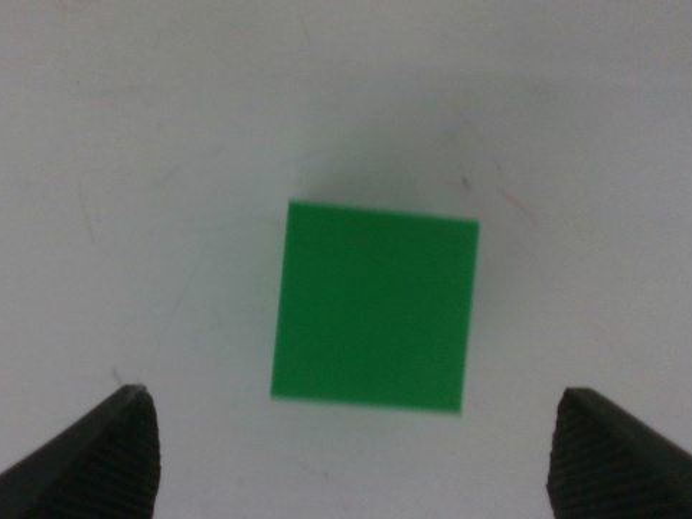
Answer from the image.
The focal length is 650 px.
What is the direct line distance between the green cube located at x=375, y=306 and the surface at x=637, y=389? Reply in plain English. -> The distance is about 11.6 cm.
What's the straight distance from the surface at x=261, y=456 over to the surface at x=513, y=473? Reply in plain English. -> Roughly 8.7 cm in a straight line.
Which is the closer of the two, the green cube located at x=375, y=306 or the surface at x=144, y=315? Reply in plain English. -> Should be the green cube located at x=375, y=306.
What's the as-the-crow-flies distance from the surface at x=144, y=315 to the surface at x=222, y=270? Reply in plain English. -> Close to 2.9 cm.
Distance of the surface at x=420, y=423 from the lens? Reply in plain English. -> Close to 22.5 cm.
